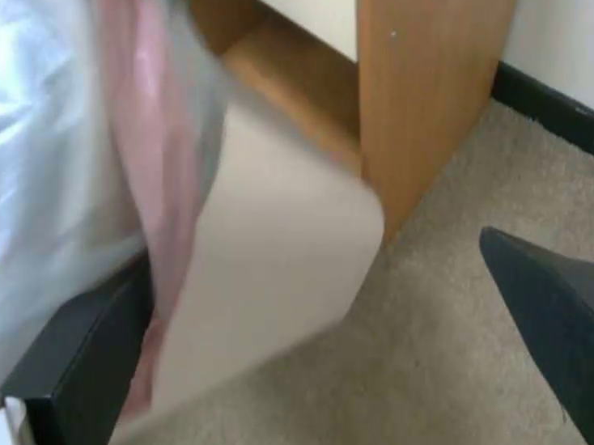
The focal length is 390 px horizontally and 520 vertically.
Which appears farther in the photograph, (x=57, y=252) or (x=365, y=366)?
(x=365, y=366)

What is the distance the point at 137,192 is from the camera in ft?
0.350

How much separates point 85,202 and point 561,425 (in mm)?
537

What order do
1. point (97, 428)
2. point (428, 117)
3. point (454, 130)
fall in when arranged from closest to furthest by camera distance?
point (97, 428) → point (428, 117) → point (454, 130)

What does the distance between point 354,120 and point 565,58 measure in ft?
0.967

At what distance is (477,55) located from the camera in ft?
1.700

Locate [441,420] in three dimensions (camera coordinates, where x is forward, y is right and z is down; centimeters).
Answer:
(47.8, 17.5, 17.9)

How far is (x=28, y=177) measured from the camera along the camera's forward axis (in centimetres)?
9.5

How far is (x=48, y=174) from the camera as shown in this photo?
97 mm

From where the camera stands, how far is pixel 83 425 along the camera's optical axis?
3.24 inches

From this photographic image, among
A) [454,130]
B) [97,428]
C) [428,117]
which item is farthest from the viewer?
[454,130]

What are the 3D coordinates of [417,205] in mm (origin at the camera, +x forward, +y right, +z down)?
(593, 183, -20)

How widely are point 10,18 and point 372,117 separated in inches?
12.39

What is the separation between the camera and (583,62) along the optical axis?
1.724 ft

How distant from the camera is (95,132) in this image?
10.1cm

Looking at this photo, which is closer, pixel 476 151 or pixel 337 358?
pixel 337 358

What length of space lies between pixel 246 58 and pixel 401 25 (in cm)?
39.6

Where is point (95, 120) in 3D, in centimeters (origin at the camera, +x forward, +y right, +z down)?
(10.0, -5.2, -2.0)

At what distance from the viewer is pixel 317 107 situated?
2.057 feet

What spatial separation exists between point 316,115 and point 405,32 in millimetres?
273

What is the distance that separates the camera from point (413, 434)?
477 millimetres

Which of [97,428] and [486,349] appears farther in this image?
[486,349]

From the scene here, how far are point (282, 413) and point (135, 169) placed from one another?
0.447 meters
